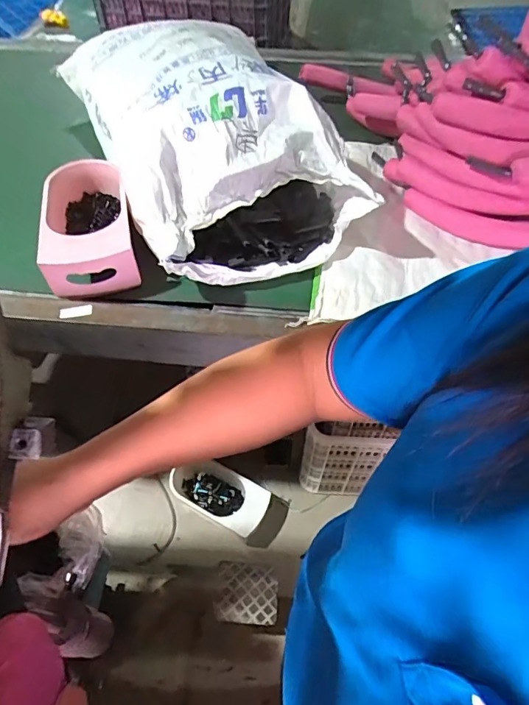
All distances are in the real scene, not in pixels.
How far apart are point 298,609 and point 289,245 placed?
620mm

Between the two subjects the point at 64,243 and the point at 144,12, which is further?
the point at 144,12

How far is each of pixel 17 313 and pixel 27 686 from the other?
2.030 feet

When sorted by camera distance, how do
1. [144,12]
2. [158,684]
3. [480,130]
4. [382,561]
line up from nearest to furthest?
[382,561], [480,130], [158,684], [144,12]

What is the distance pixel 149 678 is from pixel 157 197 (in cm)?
110.1

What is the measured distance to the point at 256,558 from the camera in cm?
133.9

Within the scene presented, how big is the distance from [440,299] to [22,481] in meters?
0.307

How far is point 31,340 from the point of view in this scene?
0.797m

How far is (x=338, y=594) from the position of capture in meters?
0.275

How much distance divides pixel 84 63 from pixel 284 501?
1293mm

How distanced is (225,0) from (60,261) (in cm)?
148.1

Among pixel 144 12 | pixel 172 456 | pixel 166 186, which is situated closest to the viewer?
pixel 172 456

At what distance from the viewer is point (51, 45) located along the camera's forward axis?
1499 mm

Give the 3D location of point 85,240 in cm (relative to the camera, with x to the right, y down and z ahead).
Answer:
(-29.8, -18.7, 75.8)

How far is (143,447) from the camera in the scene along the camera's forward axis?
354 mm

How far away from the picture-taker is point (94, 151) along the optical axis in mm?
1140

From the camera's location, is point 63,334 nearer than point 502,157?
Yes

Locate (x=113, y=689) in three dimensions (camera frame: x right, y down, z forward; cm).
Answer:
(-35.0, 78.0, 105.6)

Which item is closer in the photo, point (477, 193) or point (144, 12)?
point (477, 193)

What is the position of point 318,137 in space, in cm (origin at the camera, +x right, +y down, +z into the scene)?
(9.7, -38.5, 81.9)

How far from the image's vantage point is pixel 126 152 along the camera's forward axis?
0.823 metres

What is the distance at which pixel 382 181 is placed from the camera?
3.585 ft

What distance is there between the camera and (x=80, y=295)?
0.796 meters
